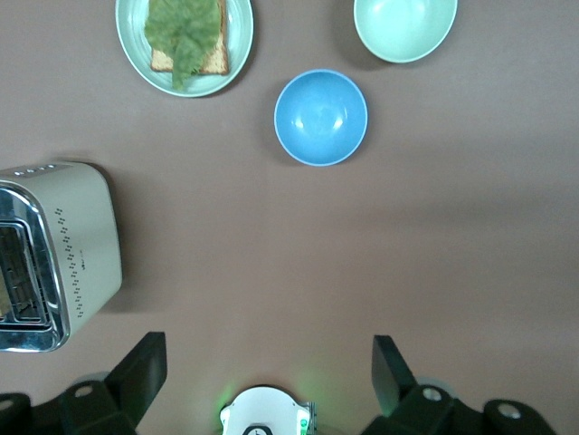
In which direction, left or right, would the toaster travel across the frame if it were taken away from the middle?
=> Left
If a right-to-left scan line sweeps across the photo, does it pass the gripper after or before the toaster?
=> Before
